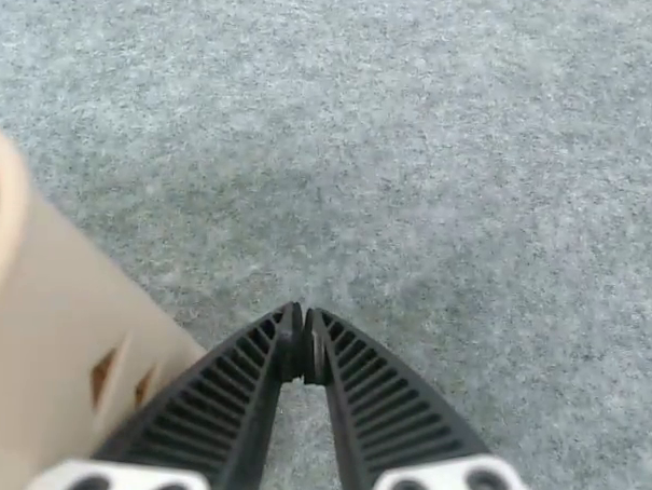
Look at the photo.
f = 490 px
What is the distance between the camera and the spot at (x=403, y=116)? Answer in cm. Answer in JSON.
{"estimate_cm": 25.2}

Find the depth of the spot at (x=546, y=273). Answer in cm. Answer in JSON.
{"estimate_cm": 21.6}

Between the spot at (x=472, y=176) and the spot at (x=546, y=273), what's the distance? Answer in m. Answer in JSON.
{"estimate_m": 0.056}

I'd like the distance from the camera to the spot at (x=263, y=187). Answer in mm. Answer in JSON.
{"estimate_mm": 234}

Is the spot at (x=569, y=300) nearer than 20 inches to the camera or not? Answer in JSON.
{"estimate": true}

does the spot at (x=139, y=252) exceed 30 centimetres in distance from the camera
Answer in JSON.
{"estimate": false}

